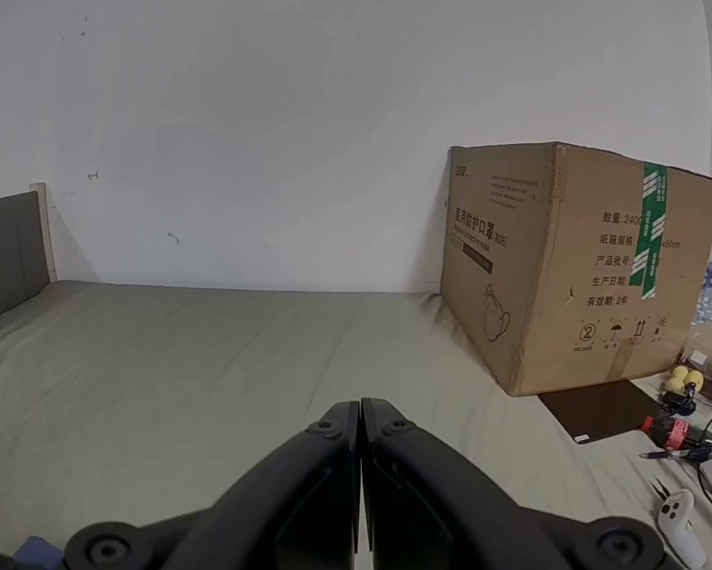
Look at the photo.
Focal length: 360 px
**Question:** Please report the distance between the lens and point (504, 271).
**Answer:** 72.7 cm.

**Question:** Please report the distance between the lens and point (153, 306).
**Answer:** 98.8 cm.

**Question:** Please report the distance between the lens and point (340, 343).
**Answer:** 87.3 cm.

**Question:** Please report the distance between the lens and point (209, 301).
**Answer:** 106.0 cm.

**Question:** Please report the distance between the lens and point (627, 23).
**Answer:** 89.6 cm.

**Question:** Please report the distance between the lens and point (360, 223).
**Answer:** 114.7 cm.

